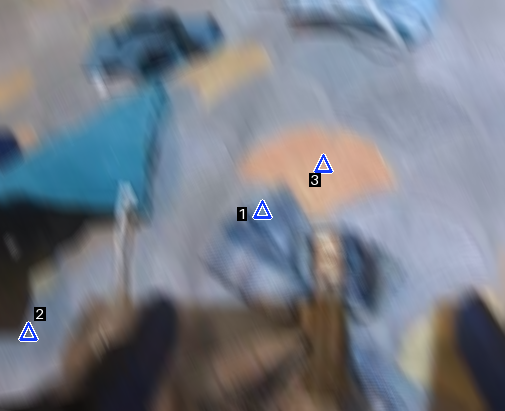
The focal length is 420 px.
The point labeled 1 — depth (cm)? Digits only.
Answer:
13.6
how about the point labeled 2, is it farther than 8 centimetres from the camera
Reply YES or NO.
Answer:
YES
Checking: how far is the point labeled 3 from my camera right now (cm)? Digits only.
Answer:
16.0
